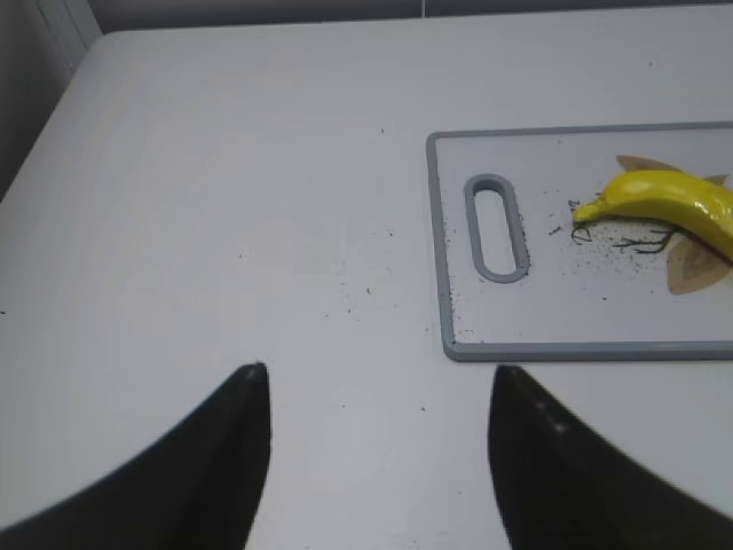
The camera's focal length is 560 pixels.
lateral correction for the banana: right
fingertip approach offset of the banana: 30 centimeters
